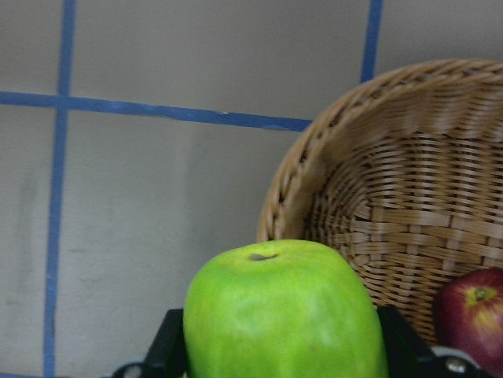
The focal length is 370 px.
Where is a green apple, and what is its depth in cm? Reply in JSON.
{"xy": [277, 309], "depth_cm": 13.4}
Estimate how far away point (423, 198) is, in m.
0.278
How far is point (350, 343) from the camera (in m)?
0.129
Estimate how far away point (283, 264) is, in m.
0.151
